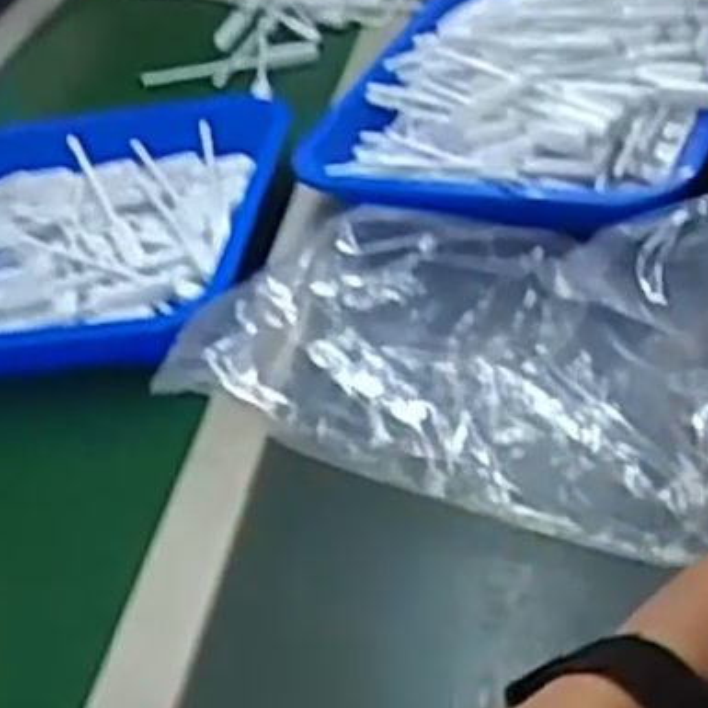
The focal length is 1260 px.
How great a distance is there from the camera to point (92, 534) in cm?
77.1

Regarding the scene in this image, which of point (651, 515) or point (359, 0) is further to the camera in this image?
point (359, 0)

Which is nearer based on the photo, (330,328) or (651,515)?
(651,515)

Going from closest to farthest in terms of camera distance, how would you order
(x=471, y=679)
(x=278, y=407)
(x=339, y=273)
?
(x=471, y=679)
(x=278, y=407)
(x=339, y=273)

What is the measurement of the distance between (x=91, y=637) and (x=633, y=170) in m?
0.420

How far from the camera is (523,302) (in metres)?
0.708

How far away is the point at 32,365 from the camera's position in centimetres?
75.0

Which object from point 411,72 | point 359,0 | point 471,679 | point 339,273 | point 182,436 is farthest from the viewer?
point 359,0

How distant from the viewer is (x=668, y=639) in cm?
36.5

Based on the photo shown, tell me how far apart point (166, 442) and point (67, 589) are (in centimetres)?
10.0

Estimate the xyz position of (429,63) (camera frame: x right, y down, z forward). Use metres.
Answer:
(0.050, -0.195, 0.830)

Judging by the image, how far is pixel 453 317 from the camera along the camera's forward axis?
0.713 meters

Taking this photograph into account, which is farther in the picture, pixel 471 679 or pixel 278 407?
pixel 278 407

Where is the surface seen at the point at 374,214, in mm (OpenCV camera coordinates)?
(12, -81, 728)

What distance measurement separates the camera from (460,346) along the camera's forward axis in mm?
674

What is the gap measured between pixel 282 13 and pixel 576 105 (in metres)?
0.409

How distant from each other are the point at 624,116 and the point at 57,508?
410 mm

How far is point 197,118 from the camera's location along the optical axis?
35.65 inches

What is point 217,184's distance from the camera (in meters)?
0.886

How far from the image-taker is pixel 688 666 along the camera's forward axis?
0.355 meters

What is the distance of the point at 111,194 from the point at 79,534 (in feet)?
0.797

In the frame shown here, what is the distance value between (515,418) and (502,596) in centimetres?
9.2

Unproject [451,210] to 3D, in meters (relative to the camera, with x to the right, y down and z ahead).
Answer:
(0.057, -0.084, 0.735)
